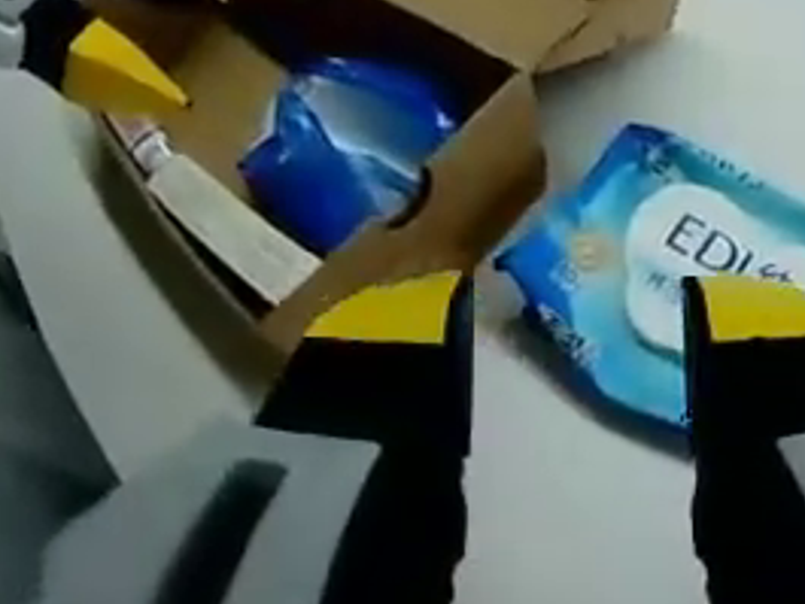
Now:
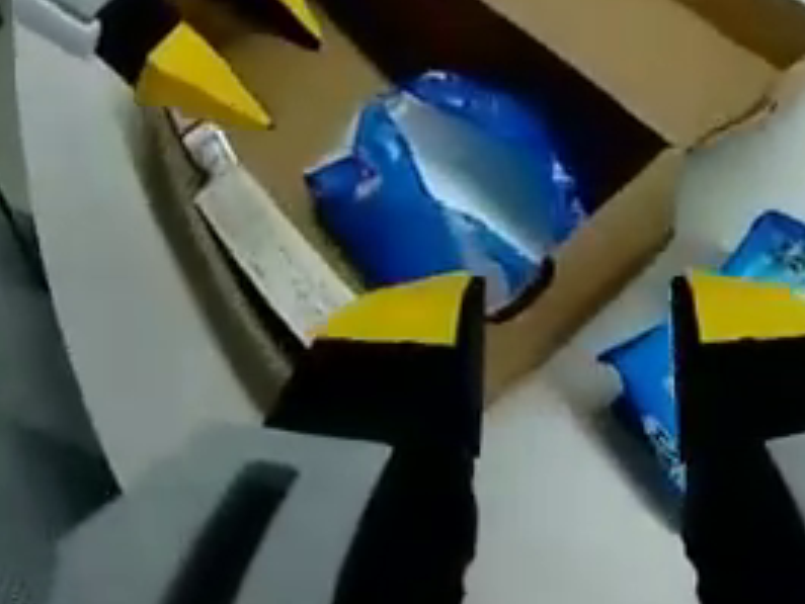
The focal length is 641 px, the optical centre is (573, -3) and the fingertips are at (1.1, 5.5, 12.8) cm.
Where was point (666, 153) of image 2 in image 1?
[515, 78]
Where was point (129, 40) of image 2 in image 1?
[51, 39]
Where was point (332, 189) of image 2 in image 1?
[259, 164]
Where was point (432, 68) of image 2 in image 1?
[332, 56]
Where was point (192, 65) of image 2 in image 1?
[109, 50]
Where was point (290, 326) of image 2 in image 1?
[236, 271]
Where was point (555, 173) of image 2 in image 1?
[439, 120]
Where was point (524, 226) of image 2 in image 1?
[414, 160]
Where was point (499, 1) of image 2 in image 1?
out of view
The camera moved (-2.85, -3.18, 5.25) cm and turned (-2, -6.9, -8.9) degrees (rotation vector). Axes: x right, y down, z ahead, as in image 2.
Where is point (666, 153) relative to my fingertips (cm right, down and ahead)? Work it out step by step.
Match in image 1: (515, 78)
Lens distortion: small
Corrected for the turn = (515, 78) rotated by (2, 6.9, 8.9) degrees = (582, 51)
Disparity in y = 51 - 153 = -102 px
Pixels from centre = 51 - (-3) = 54 px
Depth = (focal length * move down - pixels from centre * move ahead) / disparity = (641 * (-3.18) - 54 * 5.25) / (-102) = (-2038.38 - 283.5) / (-102) = -2321.88 / (-102) = 22.8 cm
Right of the camera ≈ 3.4 cm
Down from the camera ≈ 5.7 cm
Offset = (right, down, depth) - fingertips = (3.4, 5.7, 22.8) - (1.1, 5.5, 12.8) = (2.3, 0.2, 10.0) cm
Between the fingers? no
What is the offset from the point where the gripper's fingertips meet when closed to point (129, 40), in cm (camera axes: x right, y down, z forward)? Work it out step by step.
Match in image 1: (51, 39)
Lens distortion: too large to triangulate
Depth by eye ≈ 16.9 cm
Right of the camera ≈ -14.2 cm
Down from the camera ≈ 1.4 cm
Offset = (right, down, depth) - fingertips = (-14.2, 1.4, 16.9) - (1.1, 5.5, 12.8) = (-15.3, -4.1, 4.1) cm
Between the fingers? no
